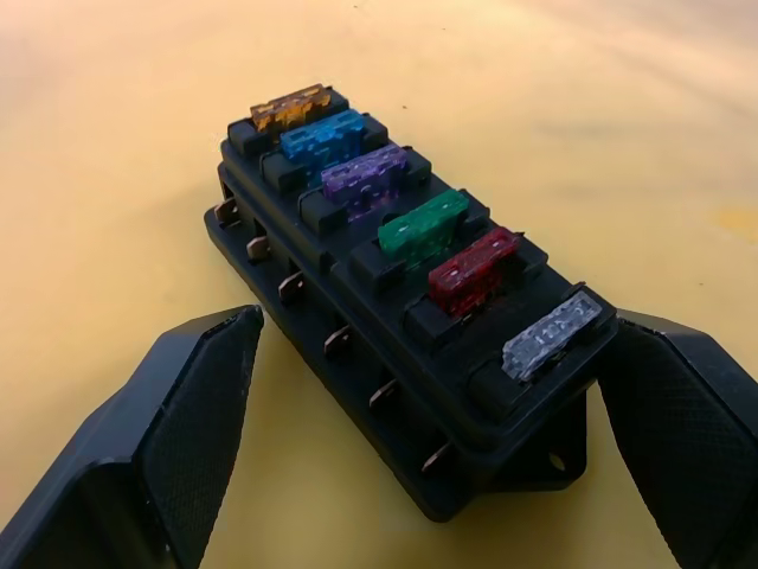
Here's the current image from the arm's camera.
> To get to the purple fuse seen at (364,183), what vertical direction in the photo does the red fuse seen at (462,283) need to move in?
up
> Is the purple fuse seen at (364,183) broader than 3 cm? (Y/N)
N
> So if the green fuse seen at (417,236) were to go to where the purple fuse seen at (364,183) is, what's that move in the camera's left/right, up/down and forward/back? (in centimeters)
1.0 to the left, 1.2 up, 1.0 forward
